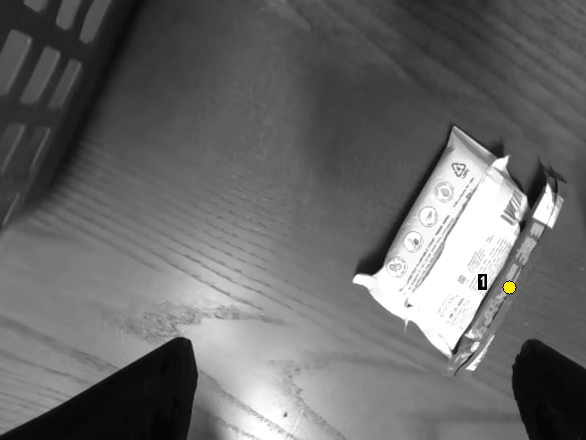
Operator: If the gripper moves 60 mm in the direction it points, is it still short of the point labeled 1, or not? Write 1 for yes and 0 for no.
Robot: 1
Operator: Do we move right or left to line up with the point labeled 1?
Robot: Right.
